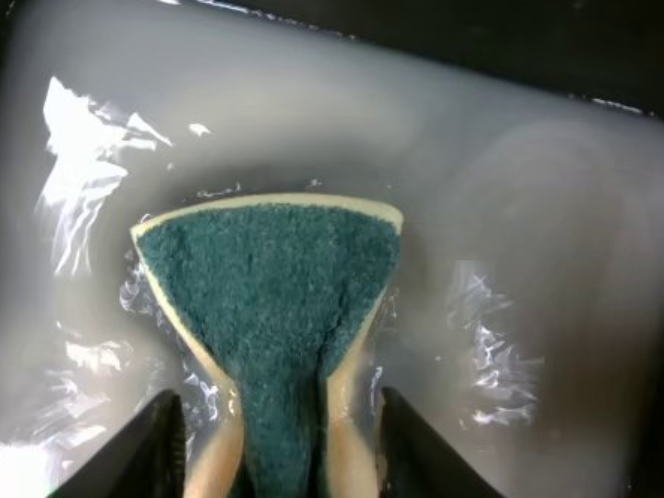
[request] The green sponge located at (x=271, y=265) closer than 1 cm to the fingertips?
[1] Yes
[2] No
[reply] 2
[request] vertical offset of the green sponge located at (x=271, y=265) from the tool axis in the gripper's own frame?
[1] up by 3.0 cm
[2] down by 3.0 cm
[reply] 1
